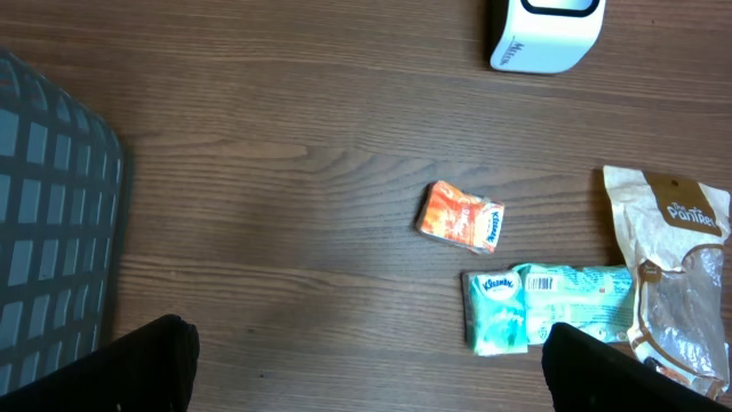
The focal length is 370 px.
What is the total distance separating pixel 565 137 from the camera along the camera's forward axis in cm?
39.2

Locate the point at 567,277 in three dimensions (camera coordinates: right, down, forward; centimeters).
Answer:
(19.2, 6.7, 35.6)

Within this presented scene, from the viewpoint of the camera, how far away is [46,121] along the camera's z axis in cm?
22.6

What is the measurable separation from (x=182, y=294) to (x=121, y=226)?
89mm

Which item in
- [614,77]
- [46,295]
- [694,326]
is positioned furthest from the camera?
[614,77]

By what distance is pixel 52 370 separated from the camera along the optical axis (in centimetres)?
25.5

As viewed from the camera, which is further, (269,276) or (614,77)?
(614,77)

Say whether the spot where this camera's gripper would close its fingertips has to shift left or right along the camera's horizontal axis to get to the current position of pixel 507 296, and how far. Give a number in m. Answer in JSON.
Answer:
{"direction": "right", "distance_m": 0.130}

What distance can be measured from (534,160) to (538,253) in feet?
0.317

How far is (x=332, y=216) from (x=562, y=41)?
27.2 centimetres

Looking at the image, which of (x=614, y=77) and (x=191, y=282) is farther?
(x=614, y=77)

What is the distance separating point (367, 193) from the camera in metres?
0.375

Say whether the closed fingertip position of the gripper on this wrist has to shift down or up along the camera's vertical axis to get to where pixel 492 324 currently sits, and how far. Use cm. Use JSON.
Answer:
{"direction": "down", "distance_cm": 7.4}

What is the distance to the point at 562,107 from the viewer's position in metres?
0.395

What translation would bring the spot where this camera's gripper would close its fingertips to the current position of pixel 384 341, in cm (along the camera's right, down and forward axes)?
(1.7, 9.8, 26.9)

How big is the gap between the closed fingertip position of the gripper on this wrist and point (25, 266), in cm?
23.6

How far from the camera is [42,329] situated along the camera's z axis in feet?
0.788

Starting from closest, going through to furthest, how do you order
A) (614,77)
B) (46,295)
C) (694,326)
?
(46,295), (694,326), (614,77)

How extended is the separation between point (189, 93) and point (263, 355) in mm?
270

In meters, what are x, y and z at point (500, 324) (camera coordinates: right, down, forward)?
(0.123, 0.108, 0.343)

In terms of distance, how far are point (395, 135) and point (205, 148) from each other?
19.1 centimetres

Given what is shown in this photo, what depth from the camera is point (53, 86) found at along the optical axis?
24.8 cm

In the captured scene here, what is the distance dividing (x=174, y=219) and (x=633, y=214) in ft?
1.451

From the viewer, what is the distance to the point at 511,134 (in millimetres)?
389

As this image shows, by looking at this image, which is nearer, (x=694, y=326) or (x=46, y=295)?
(x=46, y=295)

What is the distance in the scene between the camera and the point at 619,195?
36.2cm

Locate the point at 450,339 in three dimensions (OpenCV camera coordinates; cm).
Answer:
(8.1, 13.1, 36.8)
